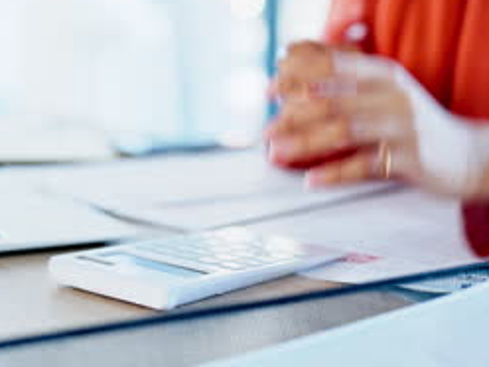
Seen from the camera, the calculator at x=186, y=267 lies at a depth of 97.5 cm.
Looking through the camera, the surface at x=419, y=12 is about 145.5 cm away.
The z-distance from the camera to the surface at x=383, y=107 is 106.1 cm.
